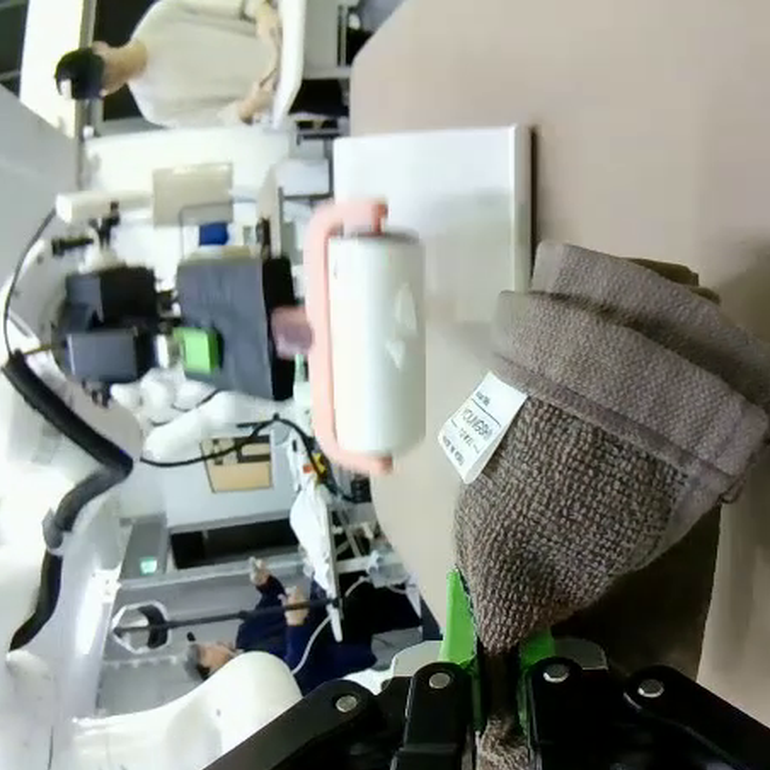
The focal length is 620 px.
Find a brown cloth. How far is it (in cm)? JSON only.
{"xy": [649, 416], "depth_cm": 10.7}
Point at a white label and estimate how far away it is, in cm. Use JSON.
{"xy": [471, 433], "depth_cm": 12.4}
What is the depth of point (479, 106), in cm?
35.3
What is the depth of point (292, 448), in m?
2.591
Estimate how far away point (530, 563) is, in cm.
11.0
